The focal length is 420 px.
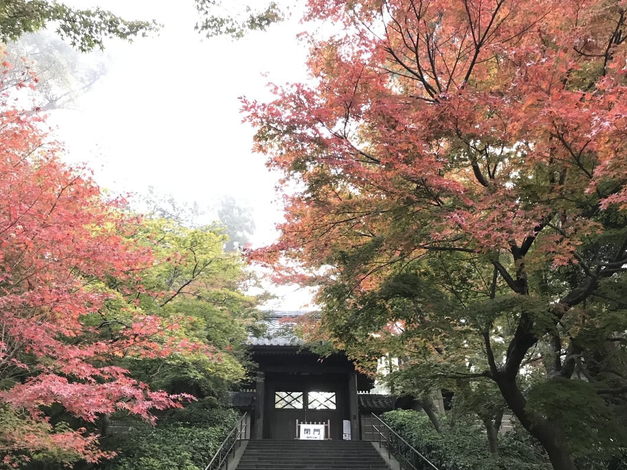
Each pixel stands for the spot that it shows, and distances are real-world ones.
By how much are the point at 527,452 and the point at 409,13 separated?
9.64 metres

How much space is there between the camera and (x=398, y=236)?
16.4 feet

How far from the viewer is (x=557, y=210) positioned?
4361 millimetres

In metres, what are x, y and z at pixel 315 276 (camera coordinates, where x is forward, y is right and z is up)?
(9.09, 0.05, -0.91)

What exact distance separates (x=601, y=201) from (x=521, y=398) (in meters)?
3.33

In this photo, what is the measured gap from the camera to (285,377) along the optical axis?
15825 mm

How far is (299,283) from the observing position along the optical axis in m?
10.5

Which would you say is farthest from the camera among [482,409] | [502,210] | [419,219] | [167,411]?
[167,411]

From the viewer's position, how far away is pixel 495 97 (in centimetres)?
466

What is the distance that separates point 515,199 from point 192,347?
199 inches

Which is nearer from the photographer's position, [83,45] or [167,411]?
[83,45]

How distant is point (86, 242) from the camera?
5.66m

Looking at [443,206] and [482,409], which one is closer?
[443,206]

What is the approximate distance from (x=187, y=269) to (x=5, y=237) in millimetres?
4459

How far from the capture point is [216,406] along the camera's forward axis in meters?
11.9

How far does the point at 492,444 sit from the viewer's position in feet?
28.5

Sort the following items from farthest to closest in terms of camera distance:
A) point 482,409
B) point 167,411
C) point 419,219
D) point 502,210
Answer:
point 167,411
point 482,409
point 419,219
point 502,210

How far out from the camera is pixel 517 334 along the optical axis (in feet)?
17.8

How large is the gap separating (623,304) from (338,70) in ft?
14.2

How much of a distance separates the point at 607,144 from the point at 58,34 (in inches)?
272

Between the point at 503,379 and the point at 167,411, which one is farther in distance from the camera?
the point at 167,411

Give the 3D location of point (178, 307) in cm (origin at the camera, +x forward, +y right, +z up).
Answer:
(856, -280, -151)

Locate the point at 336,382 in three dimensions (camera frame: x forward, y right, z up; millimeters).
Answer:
(16112, 891, -5716)
